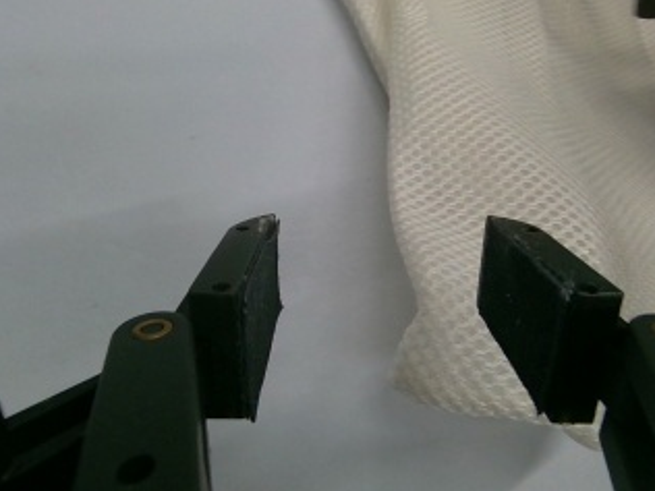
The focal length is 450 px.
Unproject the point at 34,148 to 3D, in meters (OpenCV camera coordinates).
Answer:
(-0.096, -0.032, 0.148)

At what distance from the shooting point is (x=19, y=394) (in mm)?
123

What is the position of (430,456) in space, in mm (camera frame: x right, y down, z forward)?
(35, 73, 153)

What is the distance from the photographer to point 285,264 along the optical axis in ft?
0.53

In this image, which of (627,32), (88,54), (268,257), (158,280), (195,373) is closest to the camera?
(195,373)

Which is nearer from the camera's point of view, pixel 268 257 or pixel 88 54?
pixel 268 257

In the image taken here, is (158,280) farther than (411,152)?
No

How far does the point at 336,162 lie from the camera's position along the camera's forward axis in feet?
0.61

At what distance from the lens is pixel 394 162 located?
7.31 inches

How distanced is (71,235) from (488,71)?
0.655ft

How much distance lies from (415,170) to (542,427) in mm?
113

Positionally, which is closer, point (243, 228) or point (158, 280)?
point (243, 228)

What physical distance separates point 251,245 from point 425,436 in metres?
0.11

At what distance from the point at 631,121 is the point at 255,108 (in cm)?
22.9

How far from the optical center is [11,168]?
143 millimetres

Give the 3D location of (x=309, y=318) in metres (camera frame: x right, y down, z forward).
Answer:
(-0.006, 0.025, 0.157)

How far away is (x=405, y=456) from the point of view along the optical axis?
151mm

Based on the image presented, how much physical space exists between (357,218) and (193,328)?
11.3 cm

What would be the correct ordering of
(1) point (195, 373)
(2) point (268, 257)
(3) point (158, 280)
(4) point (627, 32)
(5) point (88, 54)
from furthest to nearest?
(4) point (627, 32) → (5) point (88, 54) → (3) point (158, 280) → (2) point (268, 257) → (1) point (195, 373)

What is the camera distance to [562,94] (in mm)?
252

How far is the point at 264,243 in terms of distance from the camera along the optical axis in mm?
92

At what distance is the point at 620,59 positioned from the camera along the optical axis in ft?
0.93

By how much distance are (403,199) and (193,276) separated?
85 mm
